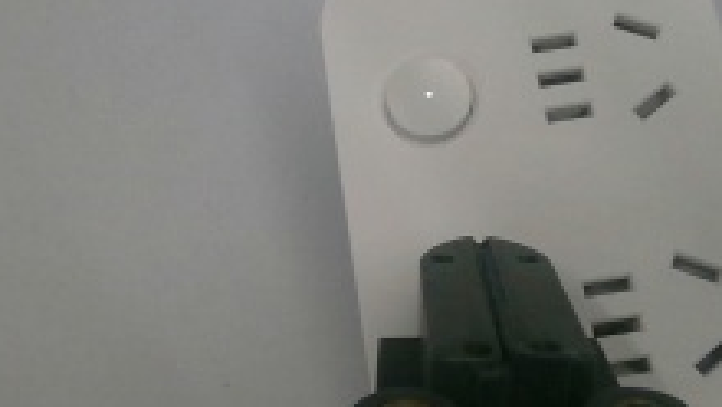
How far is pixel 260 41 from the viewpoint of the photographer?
0.162 metres

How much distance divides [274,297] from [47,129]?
0.063 meters

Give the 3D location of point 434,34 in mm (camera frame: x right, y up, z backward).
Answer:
(13, 28, -123)

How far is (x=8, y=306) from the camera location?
149 mm

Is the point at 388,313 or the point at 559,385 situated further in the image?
the point at 388,313

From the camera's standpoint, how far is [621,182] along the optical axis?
0.369 ft

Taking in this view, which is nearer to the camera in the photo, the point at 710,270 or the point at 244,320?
the point at 710,270

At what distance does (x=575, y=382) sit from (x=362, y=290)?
0.159ft

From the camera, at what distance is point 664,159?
113mm

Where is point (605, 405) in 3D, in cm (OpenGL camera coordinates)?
(2.4, -1.9, -6.6)

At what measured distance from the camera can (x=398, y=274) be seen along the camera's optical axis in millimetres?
112

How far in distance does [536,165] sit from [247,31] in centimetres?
7.9

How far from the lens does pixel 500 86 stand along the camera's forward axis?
119 millimetres

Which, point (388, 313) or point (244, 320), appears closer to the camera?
point (388, 313)

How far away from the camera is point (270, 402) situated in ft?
0.456

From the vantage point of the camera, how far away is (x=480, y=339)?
0.073m

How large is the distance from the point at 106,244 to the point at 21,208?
0.021 meters

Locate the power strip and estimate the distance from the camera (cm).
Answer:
(690,159), 11.2 cm
